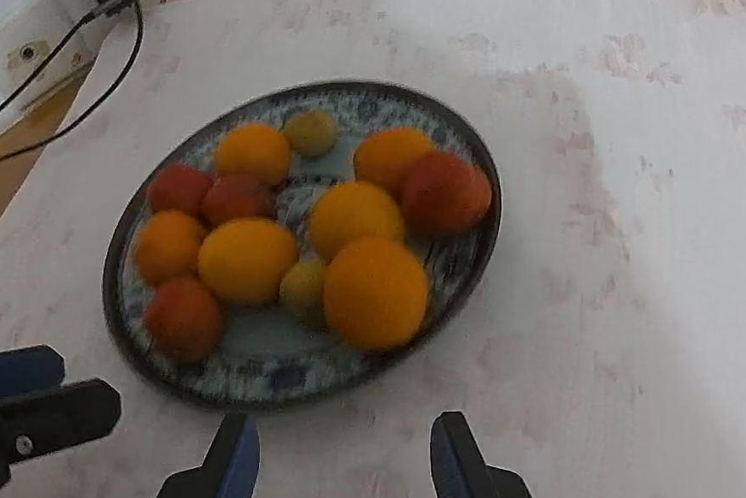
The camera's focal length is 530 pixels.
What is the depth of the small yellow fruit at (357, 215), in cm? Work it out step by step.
Real span: about 3.4 cm
Edge pixels: (307, 230), (396, 204)
Span in pixels = sqrt((396 - 307)^2 + (230 - 204)^2) = 93 px
Depth = focal length * real span / span in pixels = 530 * 3.4 / 93 = 19.4 cm
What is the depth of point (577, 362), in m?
0.168
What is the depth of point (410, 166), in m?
0.188
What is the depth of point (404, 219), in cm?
18.9
